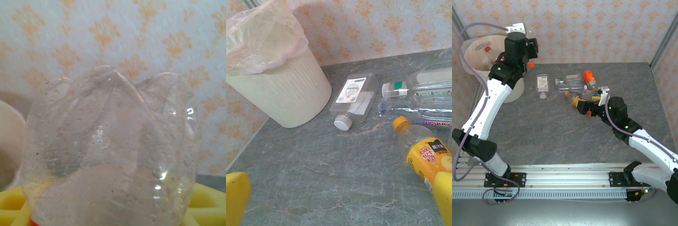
How far is point 52,26 from where the picture was taken? Roughly is fine.
Answer:
Roughly 34 centimeters.
Judging from the image, how far is point 196,23 from point 61,11? Roughly is fine.
Answer:
Roughly 24 centimeters.
Report the depth value at point 196,23. Roughly is fine.
Answer:
Roughly 34 centimeters.
What depth does the camera see point 222,104 at? Roughly is fine.
Answer:
Roughly 46 centimeters.
So how far is point 210,119 from point 222,104? Roughly is fine.
Answer:
Roughly 5 centimeters.
